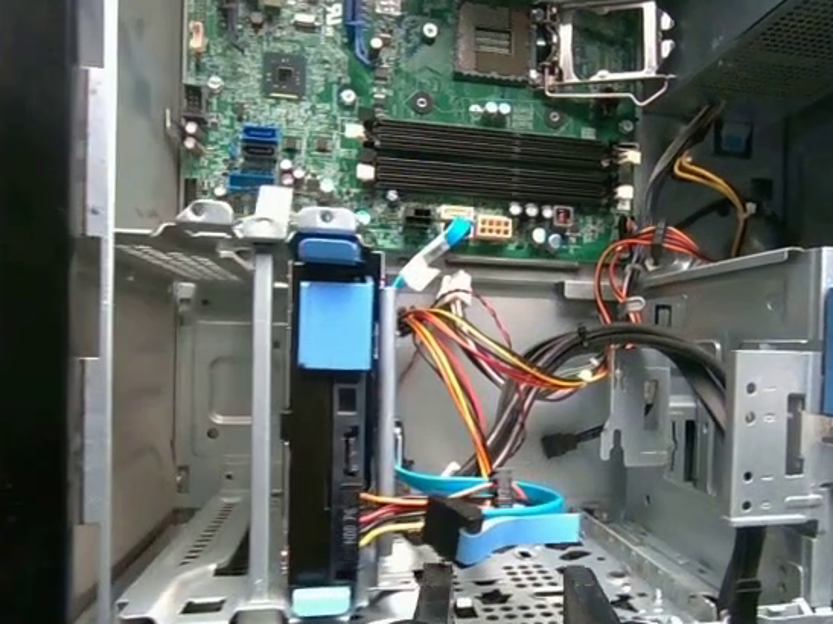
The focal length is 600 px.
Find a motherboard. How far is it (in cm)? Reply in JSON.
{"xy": [386, 101], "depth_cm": 32.0}
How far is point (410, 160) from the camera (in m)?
0.32
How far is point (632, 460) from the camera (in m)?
0.31
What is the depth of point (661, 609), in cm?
23.4
